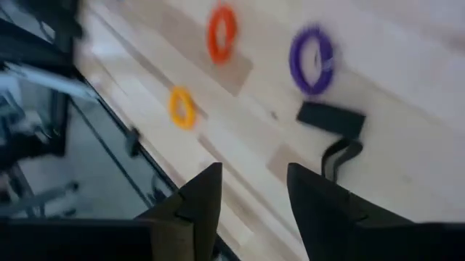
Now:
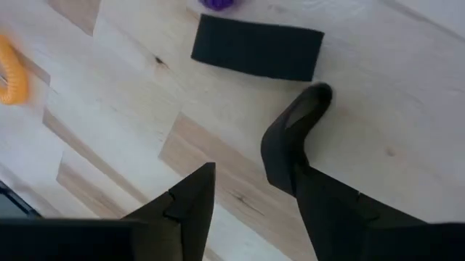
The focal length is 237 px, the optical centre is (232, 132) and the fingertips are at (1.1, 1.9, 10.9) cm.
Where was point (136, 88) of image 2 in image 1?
[258, 127]
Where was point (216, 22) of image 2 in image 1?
[312, 105]
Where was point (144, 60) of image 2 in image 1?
[265, 114]
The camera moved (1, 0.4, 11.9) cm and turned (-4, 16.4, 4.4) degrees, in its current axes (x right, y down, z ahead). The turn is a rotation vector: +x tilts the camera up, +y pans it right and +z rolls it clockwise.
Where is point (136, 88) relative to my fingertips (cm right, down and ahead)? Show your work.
Same point in image 1: (258, 127)
Lens distortion: small
Without the rotation = (258, 127) rotated by (4, -16.4, -4.4) degrees = (188, 111)
Parallax in x = 188 − 136 = 52 px
Pixels from centre = 188 − 232 = -44 px
Depth = (focal length × move right − pixels from centre × move ahead) ÷ parallax = (237 × 1 − (-44) × 11.9) ÷ 52 = (237 − (-523.6)) ÷ 52 = 760.6 ÷ 52 = 14.6 cm
Right of the camera = (x − centre x) × depth ÷ focal length = (136 − 232) × 14.6 ÷ 237 = -5.9 cm
Down from the camera = (y − centre y) × depth ÷ focal length = (88 − 132) × 14.6 ÷ 237 = -2.7 cm
Offset = (right, down, depth) − fingertips = (-5.9, -2.7, 14.6) − (1.1, 1.9, 10.9) = (-7.0, -4.6, 3.7) cm
Between the fingers? no
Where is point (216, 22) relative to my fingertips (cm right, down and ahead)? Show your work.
Same point in image 1: (312, 105)
Lens distortion: small
Without the rotation = (312, 105) rotated by (4, -16.4, -4.4) degrees = (239, 87)
Parallax in y = 87 − 22 = 65 px
Pixels from centre = 87 − 132 = -45 px
Depth = (focal length × move down − pixels from centre × move ahead) ÷ parallax = (237 × 0.4 − (-45) × 11.9) ÷ 65 = (94.8 − (-535.5)) ÷ 65 = 630.3 ÷ 65 = 9.7 cm
Right of the camera = (x − centre x) × depth ÷ focal length = (216 − 232) × 9.7 ÷ 237 = -0.7 cm
Down from the camera = (y − centre y) × depth ÷ focal length = (22 − 132) × 9.7 ÷ 237 = -4.5 cm
Offset = (right, down, depth) − fingertips = (-0.7, -4.5, 9.7) − (1.1, 1.9, 10.9) = (-1.8, -6.4, -1.2) cm
Between the fingers? no
